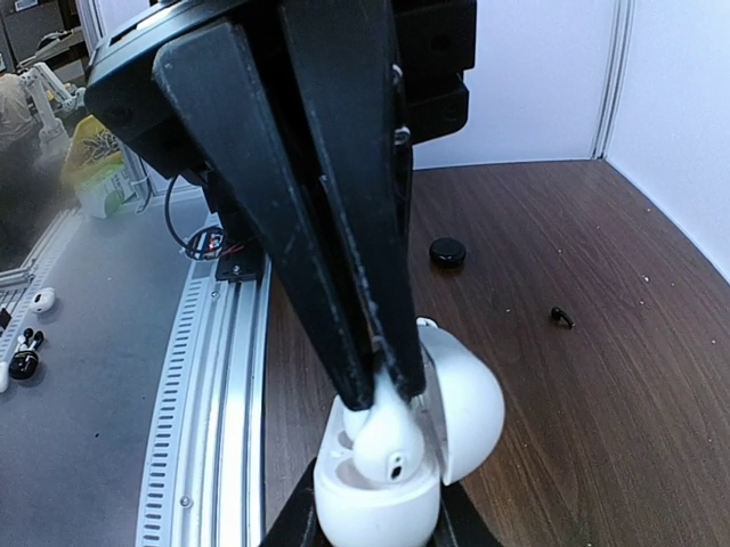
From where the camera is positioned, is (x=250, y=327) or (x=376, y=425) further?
(x=250, y=327)

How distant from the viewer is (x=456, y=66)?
10.0 centimetres

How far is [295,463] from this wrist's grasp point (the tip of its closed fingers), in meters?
0.27

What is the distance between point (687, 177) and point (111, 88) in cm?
79.4

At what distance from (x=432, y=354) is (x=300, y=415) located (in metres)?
0.32

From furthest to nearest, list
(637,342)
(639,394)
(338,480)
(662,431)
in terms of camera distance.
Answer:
(637,342) → (639,394) → (662,431) → (338,480)

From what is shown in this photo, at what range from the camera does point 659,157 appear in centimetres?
58.7

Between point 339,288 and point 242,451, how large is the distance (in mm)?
339

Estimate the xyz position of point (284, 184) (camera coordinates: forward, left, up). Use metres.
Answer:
(0.059, 0.013, 0.014)

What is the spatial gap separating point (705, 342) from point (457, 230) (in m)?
0.40

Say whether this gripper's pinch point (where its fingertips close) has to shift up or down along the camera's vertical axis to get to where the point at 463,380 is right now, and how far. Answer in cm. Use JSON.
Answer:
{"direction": "up", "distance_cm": 3.5}

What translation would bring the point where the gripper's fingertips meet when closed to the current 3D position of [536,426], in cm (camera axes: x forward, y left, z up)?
(24.0, -16.0, -9.7)

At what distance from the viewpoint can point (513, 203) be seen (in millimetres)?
613

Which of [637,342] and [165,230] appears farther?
[165,230]

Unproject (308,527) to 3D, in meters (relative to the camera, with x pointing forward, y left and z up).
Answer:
(0.064, 0.012, -0.050)

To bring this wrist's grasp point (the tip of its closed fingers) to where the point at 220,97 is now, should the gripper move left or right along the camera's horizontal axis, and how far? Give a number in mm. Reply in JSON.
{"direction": "left", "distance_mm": 27}

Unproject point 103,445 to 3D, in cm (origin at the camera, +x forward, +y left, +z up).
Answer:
(32.5, 29.3, -19.1)

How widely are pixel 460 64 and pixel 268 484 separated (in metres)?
0.35

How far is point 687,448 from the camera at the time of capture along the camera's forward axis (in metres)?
0.28

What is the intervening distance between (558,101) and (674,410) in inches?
25.20

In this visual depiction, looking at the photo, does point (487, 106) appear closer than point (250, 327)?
No

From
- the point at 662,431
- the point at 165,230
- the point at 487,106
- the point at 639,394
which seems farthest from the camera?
the point at 487,106

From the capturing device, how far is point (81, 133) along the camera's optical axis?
80.0 cm

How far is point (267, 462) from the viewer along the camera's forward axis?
0.32m

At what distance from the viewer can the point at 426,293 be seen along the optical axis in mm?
475

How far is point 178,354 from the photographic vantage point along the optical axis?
1.370 feet

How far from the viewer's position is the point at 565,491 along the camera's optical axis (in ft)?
0.92
